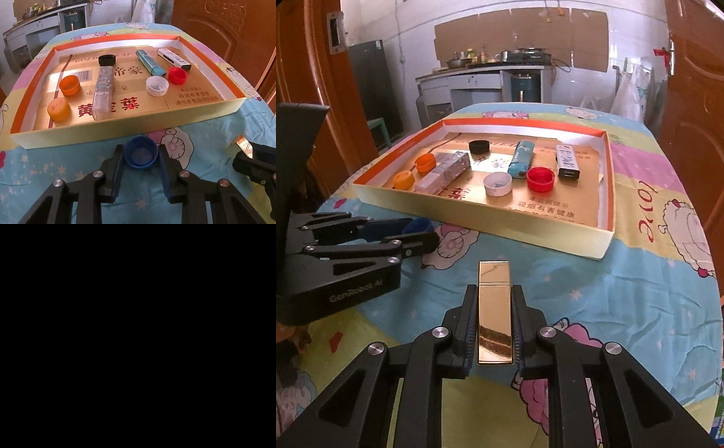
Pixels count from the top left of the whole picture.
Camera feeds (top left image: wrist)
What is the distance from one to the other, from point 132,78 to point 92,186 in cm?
16.0

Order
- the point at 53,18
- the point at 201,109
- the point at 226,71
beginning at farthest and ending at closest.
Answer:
the point at 53,18, the point at 226,71, the point at 201,109

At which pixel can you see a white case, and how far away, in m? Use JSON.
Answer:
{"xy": [173, 59], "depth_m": 0.224}

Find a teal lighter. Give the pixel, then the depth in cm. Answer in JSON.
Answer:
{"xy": [150, 63], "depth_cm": 20.4}

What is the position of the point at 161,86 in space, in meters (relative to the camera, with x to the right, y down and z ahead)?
(0.031, -0.034, 0.174)

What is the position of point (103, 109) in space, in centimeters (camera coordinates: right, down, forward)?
(-3.5, -0.2, 13.6)

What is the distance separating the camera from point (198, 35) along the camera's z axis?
0.670 metres

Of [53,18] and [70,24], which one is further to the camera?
[70,24]

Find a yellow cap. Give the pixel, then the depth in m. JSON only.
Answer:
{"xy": [59, 109], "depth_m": 0.140}

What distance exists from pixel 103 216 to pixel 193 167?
9.6 centimetres

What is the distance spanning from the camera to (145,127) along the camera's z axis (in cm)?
13.1

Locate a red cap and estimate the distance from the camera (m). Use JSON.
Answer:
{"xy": [177, 75], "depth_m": 0.199}

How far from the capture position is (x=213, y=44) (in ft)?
1.905

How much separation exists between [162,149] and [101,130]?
0.186 feet

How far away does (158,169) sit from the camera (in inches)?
4.56

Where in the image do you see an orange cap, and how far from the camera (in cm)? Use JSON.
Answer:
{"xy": [70, 85], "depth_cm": 17.0}

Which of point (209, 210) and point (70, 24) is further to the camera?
point (70, 24)

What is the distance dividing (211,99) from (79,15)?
1.719 m

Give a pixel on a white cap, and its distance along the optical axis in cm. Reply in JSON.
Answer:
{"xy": [157, 86], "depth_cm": 17.4}

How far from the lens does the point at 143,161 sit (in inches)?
4.46

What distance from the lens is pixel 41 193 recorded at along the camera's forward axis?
87 millimetres

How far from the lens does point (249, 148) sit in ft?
0.301

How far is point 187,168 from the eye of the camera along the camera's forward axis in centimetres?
11.5
